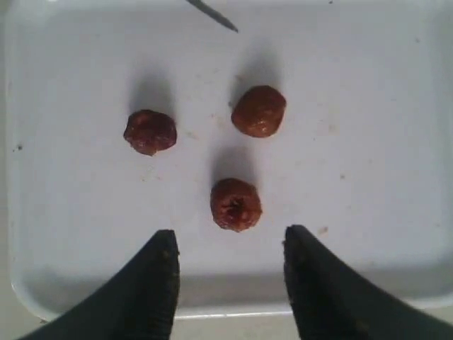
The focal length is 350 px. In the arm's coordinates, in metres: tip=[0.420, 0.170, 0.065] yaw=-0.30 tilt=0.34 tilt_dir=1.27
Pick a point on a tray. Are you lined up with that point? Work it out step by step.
Tray: at (356, 166)
Spot straight below the gripper: (226, 219)
Offset right in the picture ≈ 0.075 m
Offset up in the picture ≈ 0.028 m
Picture right, in the arm's axes = (cos(yaw), sin(yaw)) = (cos(-0.30), sin(-0.30)) = (0.955, -0.296)
Picture up, in the arm's axes = (-sin(yaw), cos(yaw)) = (0.296, 0.955)
Move = offset right · picture right + offset up · picture up = 0.075 · (0.955, -0.296) + 0.028 · (0.296, 0.955) = (0.080, 0.005) m
Target = tip + move = (0.420, 0.170) + (0.080, 0.005) = (0.500, 0.175) m
Distance to move = √(0.080² + 0.005²) = 0.080 m
Lined up (within 0.02 m)? 0.080 ≥ 0.02, so no
